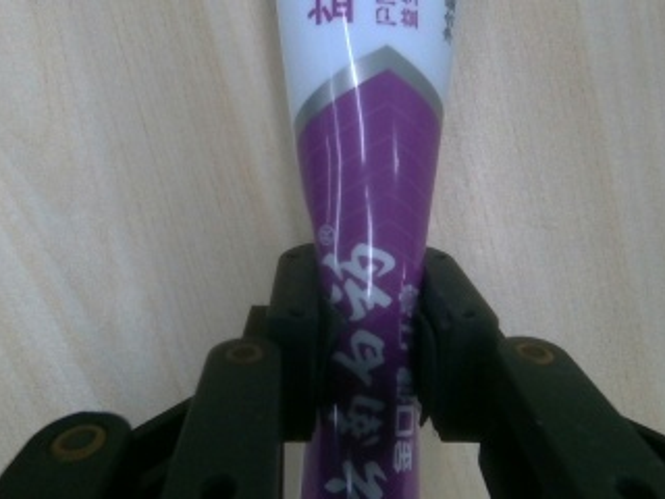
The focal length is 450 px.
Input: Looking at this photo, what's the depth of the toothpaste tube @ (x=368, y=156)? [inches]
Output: Around 2.7in
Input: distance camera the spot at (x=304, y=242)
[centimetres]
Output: Around 11.1cm
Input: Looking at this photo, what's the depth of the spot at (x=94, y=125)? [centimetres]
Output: Around 10.2cm
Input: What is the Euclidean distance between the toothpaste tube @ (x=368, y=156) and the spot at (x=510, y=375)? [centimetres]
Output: Around 3.7cm
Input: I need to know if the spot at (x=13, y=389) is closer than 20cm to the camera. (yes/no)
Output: Yes
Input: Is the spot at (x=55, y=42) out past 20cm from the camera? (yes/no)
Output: No
